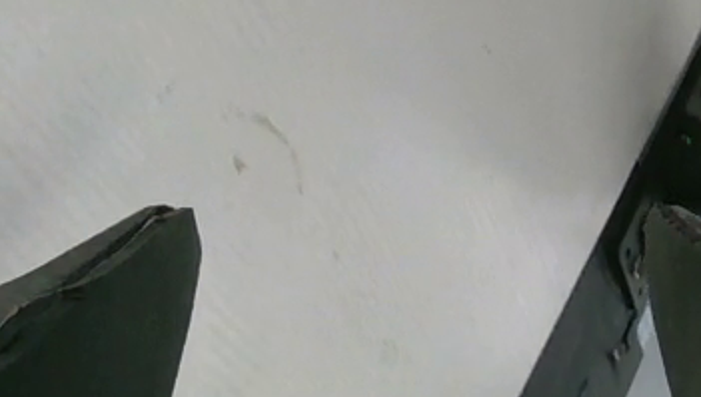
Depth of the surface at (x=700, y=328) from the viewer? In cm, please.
12 cm
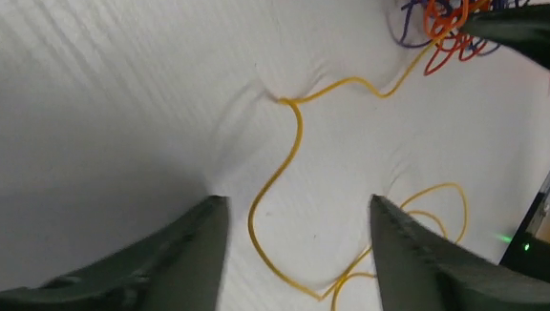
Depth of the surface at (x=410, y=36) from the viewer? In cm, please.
22 cm
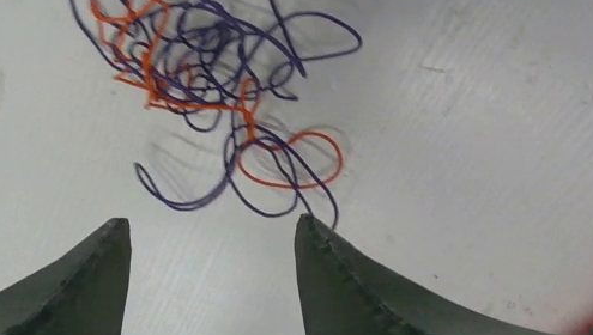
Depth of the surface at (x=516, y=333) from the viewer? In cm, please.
7 cm
